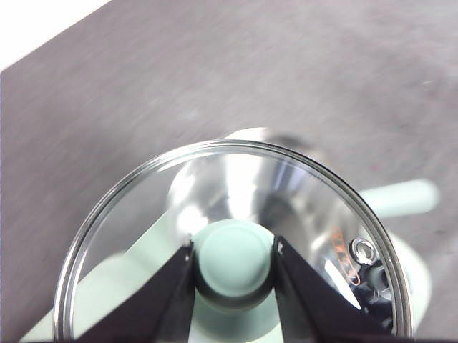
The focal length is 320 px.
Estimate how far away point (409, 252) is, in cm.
33.8
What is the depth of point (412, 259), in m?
0.332
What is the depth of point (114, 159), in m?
0.434
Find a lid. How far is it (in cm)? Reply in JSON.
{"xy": [213, 193], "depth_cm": 17.2}
